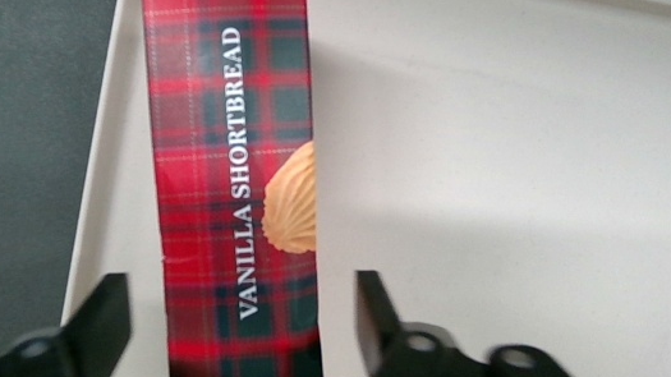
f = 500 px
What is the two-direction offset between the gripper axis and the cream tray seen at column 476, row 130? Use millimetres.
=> right 106mm, then up 38mm
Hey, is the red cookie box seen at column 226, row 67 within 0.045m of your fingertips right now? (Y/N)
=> N
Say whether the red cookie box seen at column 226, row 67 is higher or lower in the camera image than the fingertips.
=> higher
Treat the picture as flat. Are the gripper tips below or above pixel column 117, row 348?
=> above
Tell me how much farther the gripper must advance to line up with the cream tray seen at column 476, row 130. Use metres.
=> ~0.073m
